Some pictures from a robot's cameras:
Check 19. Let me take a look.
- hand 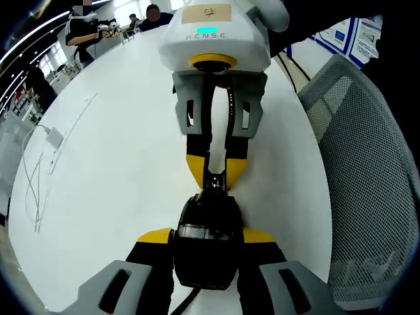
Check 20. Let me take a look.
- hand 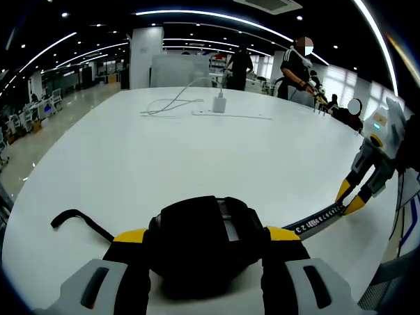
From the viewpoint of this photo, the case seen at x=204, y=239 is 2.7 inches away.
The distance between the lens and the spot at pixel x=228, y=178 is 9.1 inches.
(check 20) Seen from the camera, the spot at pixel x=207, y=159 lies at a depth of 10.5 inches.
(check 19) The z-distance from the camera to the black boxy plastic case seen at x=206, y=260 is 2.9 inches.
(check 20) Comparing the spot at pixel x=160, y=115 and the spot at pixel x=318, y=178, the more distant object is the spot at pixel x=160, y=115.
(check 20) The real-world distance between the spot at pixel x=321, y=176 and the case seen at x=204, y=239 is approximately 12.5 inches.
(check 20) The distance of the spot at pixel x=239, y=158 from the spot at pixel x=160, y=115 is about 11.6 inches.
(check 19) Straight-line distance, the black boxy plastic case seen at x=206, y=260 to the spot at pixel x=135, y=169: 6.9 inches.
